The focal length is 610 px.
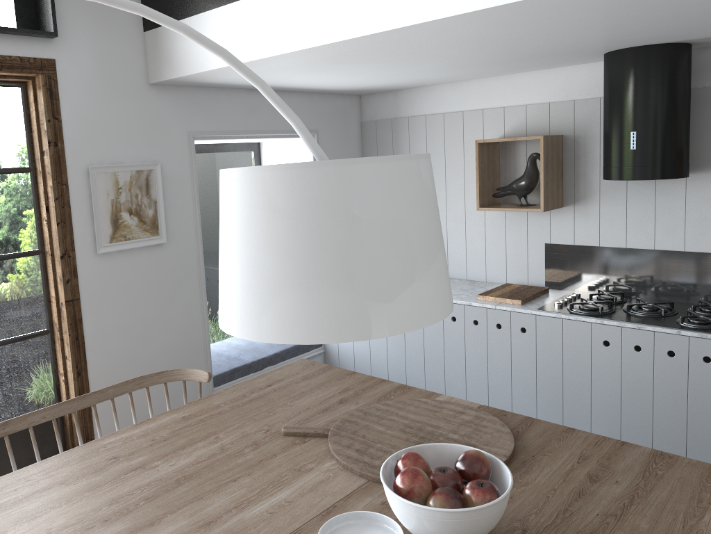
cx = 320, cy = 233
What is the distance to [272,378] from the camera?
8.71 feet

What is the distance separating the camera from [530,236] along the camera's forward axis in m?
4.05

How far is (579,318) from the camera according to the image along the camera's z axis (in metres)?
3.32

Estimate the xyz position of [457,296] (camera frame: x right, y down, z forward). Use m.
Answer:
(0.88, 0.40, 3.94)

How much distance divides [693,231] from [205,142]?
3004 millimetres

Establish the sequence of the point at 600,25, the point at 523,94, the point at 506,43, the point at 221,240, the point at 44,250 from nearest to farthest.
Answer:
the point at 221,240 → the point at 600,25 → the point at 506,43 → the point at 44,250 → the point at 523,94

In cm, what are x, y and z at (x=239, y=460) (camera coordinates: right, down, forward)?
(-25, 72, 195)

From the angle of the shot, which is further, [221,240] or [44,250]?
[44,250]

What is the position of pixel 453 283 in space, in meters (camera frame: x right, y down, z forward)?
(0.94, 0.35, 4.33)

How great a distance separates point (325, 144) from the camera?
15.1ft

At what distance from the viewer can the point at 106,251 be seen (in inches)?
131

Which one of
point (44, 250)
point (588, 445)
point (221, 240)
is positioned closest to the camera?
point (221, 240)

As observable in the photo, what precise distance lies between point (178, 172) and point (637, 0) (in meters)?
2.53

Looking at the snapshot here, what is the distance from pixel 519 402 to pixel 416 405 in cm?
165

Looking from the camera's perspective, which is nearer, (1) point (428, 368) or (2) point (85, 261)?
(2) point (85, 261)

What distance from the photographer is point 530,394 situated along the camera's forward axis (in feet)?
11.7

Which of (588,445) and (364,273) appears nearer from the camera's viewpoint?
(364,273)

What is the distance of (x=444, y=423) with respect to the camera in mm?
2081

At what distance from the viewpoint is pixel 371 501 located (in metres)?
1.68

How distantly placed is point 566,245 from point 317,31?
224 centimetres

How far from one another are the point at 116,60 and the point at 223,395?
1.96m

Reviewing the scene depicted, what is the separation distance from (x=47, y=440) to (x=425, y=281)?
9.87ft

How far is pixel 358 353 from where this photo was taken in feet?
14.6
